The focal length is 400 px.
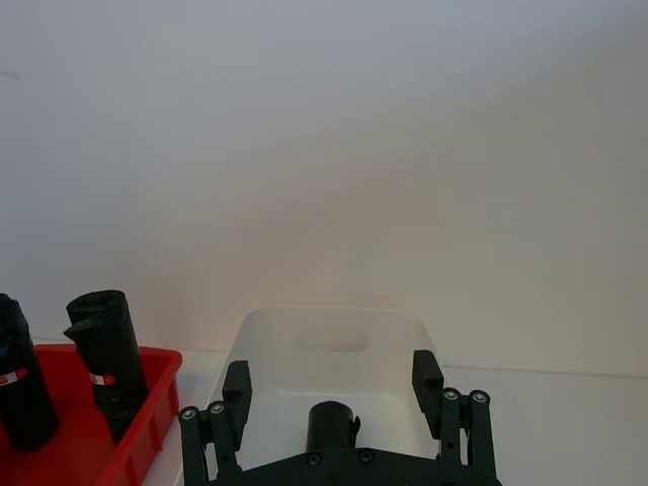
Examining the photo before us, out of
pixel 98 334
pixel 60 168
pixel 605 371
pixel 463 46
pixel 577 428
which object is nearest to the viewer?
pixel 98 334

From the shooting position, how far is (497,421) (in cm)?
44.4

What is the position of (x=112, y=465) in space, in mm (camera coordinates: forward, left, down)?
(309, 164, 174)

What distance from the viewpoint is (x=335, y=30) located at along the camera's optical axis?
0.391m

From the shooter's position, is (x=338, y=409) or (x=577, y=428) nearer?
(x=338, y=409)

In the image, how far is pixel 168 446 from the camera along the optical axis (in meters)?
0.407

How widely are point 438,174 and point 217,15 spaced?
0.281 m

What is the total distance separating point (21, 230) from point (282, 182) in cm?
34.5

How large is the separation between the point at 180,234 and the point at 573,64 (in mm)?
462

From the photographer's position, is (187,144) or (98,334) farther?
(187,144)

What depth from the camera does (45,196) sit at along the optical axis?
483 mm

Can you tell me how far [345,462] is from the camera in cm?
11.2

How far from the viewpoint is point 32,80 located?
43.3cm

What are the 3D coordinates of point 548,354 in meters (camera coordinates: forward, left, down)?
(0.514, -0.293, 0.145)

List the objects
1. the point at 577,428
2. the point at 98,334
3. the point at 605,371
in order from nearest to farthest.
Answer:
the point at 98,334 → the point at 577,428 → the point at 605,371

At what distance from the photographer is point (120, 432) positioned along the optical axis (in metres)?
0.387

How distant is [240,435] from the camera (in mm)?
142

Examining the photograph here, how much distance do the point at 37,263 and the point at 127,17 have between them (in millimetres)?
333

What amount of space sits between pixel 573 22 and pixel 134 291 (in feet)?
1.896

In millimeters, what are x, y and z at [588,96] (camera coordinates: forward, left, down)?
(396, -267, -147)

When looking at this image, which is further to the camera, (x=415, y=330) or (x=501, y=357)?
(x=501, y=357)

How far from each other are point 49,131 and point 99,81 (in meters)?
0.089

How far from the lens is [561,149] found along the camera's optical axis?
0.417 meters
